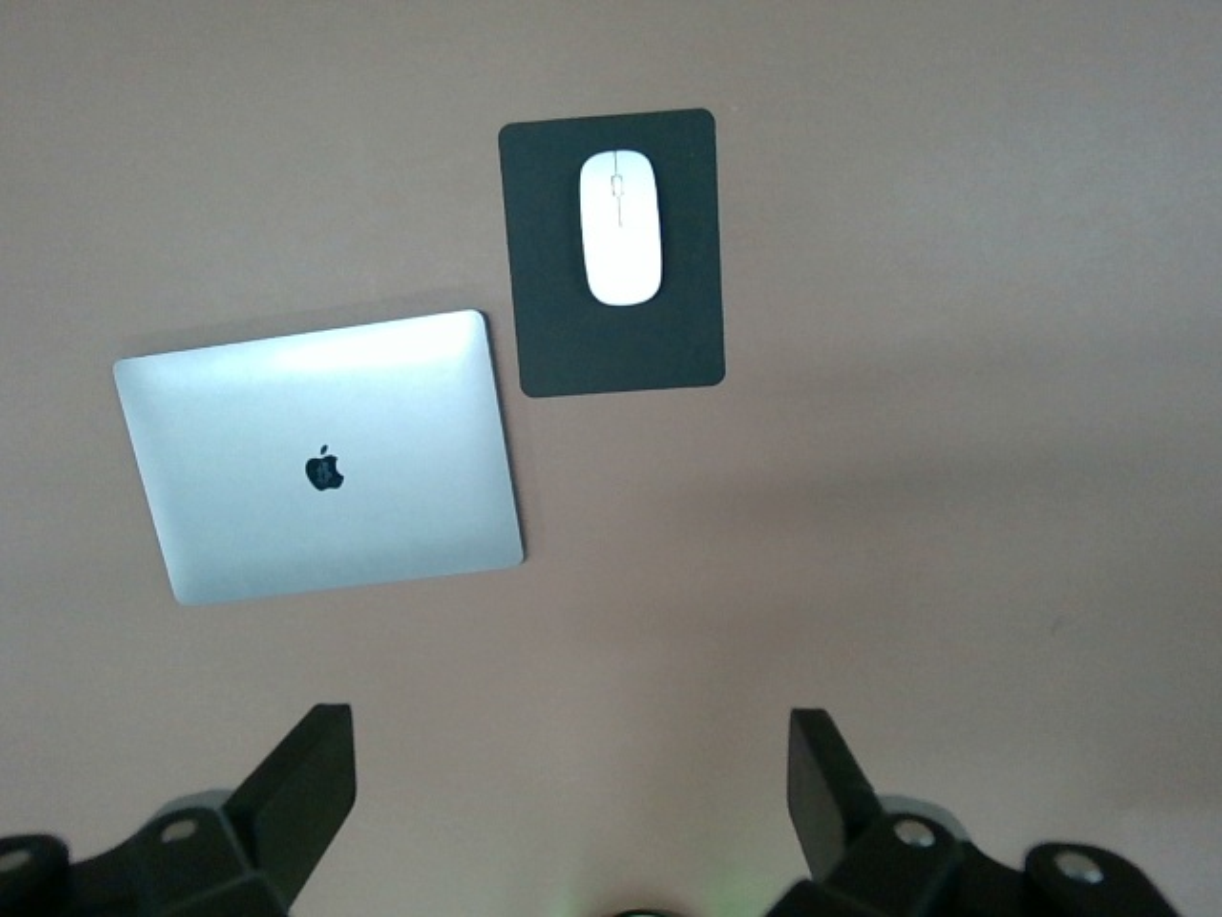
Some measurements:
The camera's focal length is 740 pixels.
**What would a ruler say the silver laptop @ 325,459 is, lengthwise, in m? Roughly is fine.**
0.30 m.

